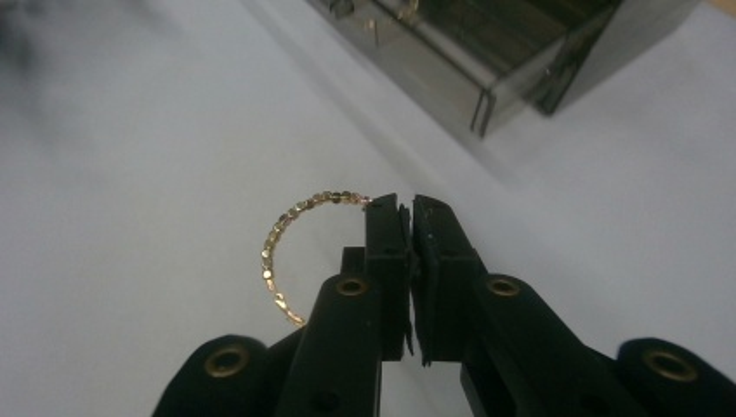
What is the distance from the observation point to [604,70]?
21.9cm

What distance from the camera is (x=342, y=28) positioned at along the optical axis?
0.262 meters

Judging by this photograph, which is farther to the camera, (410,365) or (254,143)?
(254,143)

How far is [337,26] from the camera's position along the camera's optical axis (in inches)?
10.35

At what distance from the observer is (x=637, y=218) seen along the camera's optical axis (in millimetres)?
195

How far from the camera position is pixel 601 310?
0.572 feet

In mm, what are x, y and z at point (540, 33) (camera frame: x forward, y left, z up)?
(208, -96, 96)

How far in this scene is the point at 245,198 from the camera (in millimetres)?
202

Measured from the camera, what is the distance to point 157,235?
0.193 metres

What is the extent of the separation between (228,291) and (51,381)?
8.1cm

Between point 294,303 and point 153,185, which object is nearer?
point 294,303

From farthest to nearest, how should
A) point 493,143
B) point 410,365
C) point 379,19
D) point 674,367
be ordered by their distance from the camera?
point 493,143
point 379,19
point 410,365
point 674,367

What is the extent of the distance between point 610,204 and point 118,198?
0.263 meters

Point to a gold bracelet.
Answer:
(287,235)

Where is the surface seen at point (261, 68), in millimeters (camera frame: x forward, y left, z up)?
(245, 69, 91)

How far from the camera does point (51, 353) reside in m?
0.168

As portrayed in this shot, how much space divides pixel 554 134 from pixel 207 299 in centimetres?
20.8

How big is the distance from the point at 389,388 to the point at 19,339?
6.64 inches
